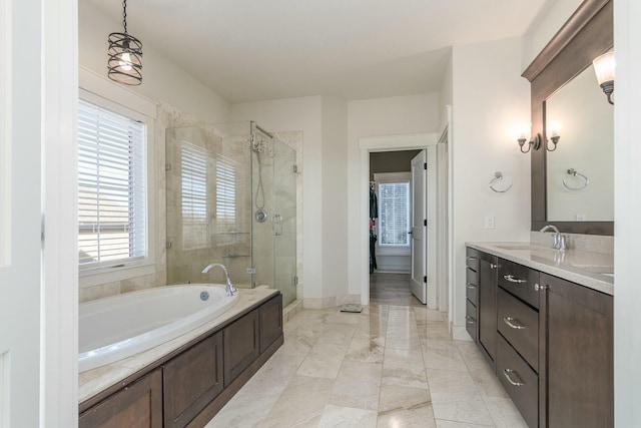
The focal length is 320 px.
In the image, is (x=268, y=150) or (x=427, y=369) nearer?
(x=427, y=369)

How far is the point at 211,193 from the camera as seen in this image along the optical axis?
10.7 feet

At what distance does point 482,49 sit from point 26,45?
3.16 meters

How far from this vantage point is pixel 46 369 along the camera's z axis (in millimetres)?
640

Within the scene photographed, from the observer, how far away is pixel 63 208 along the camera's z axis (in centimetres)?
69

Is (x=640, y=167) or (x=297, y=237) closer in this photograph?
(x=640, y=167)

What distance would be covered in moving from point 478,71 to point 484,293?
191 cm

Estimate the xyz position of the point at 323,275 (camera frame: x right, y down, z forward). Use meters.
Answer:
(0.03, 0.75, 3.88)

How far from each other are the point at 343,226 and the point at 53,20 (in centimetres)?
360

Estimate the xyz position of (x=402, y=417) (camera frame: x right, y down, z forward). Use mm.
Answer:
(451, 1123, 1744)

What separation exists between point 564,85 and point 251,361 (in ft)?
9.60

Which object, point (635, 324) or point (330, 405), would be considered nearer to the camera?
point (635, 324)

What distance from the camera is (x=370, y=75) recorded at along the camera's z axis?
11.2ft

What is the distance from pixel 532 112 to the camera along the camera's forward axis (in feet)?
8.68

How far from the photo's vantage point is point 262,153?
3.41 m

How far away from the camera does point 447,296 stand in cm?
366

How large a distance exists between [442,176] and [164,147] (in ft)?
9.97

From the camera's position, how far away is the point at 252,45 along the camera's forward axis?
110 inches

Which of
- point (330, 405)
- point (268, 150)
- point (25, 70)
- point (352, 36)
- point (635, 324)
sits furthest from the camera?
point (268, 150)

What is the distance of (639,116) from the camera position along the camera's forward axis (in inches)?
27.2

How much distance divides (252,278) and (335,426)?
167 cm

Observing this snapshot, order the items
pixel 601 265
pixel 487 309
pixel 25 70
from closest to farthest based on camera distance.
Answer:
1. pixel 25 70
2. pixel 601 265
3. pixel 487 309

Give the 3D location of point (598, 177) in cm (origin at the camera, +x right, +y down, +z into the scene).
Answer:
(165, -21, 188)
